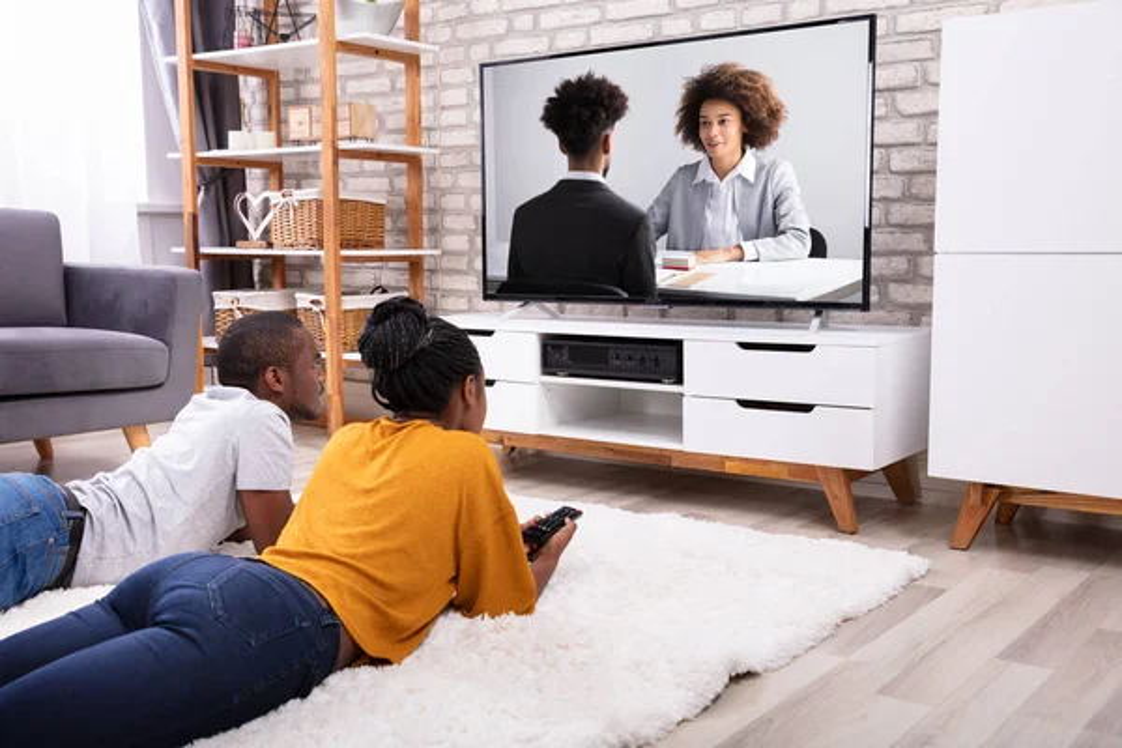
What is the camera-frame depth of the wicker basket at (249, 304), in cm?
430.5
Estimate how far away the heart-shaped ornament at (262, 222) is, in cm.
437.9
